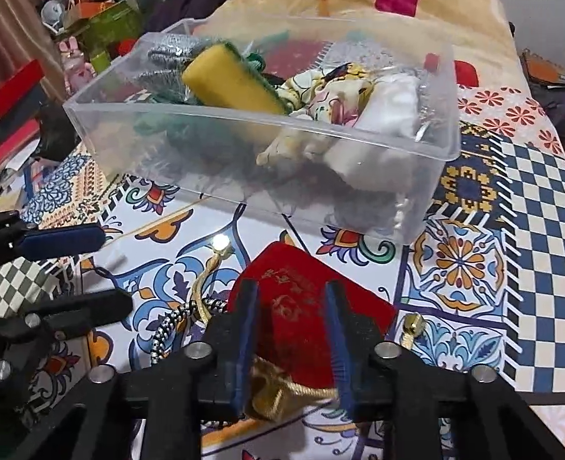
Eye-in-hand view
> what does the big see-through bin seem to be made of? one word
plastic
> camera to the point at column 24, row 297 longer than camera to the point at column 522, row 310? Yes or no?
Yes
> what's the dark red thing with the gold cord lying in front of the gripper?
a drawstring pouch
> Estimate depth: the point at column 446, row 201. No need to be exact. Spell it out.
Nineteen centimetres
> what depth is the red pouch at pixel column 298, row 310 at
No need to be exact. Spell it out.
Thirteen centimetres
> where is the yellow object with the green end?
it's in the clear bin.
